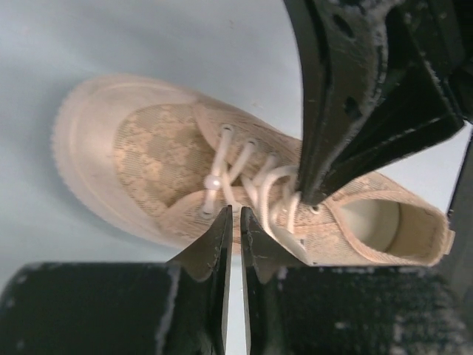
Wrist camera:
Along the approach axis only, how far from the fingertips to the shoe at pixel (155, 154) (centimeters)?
3.2
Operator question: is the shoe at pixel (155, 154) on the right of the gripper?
No
